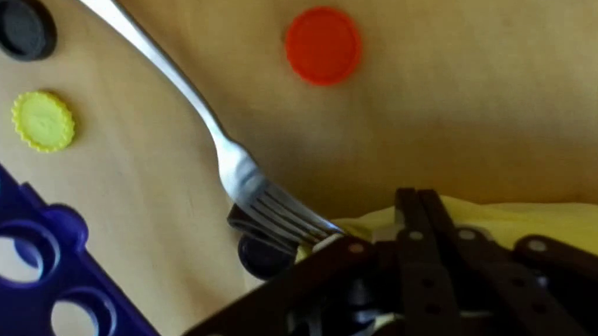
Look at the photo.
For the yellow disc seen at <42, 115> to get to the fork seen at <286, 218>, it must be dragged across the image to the right.
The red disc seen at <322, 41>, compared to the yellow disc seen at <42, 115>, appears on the right side in the image.
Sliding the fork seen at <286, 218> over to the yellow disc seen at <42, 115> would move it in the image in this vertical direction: up.
